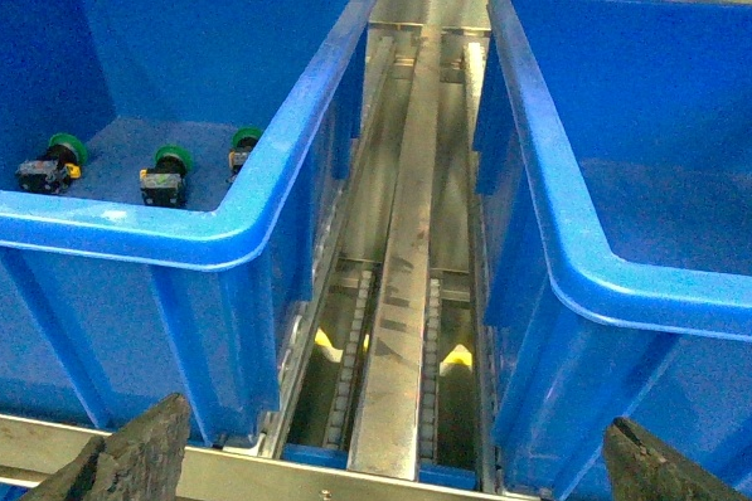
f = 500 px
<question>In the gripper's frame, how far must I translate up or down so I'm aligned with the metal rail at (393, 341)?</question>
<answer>down: 12.1 cm</answer>
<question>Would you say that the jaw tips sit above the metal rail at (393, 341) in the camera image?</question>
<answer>no</answer>
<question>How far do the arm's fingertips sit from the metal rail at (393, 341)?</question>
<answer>24.3 cm</answer>
